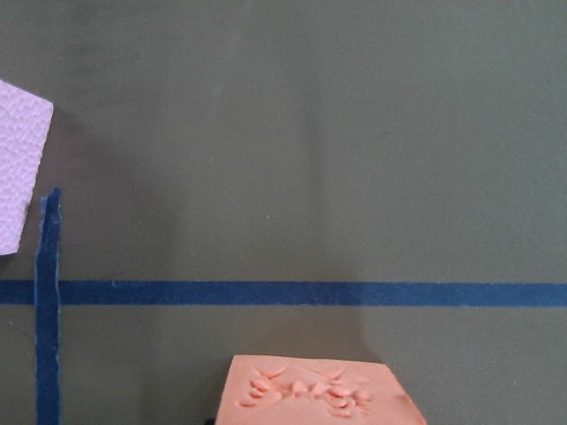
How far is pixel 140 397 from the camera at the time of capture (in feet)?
0.535

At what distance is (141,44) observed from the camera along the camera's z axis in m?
0.161

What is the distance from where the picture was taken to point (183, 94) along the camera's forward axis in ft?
0.532

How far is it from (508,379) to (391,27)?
15.1cm

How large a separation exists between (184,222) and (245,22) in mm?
83

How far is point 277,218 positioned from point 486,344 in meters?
0.100

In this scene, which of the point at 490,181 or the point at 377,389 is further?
the point at 490,181

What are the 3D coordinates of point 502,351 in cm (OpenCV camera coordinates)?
(9.0, 5.6, 16.9)

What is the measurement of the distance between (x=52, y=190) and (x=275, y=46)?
10.4cm

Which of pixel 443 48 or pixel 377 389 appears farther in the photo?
pixel 443 48

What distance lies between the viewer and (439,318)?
0.550 ft

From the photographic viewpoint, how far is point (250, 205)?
0.538ft

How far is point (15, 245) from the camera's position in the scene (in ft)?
0.518

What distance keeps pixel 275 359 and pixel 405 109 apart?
112 millimetres

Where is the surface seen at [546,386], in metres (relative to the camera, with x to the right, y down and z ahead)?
(0.109, 0.071, 0.170)

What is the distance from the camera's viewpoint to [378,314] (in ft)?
0.547

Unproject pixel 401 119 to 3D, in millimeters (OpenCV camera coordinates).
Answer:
(47, -39, 166)

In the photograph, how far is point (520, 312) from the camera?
169mm

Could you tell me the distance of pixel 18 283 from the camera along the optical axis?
0.161m

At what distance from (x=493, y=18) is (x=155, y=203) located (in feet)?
0.507
